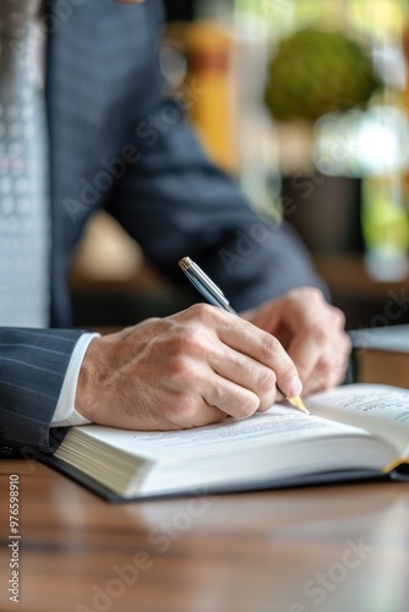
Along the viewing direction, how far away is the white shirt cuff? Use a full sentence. The white shirt cuff is at a depth of 82.8 centimetres.
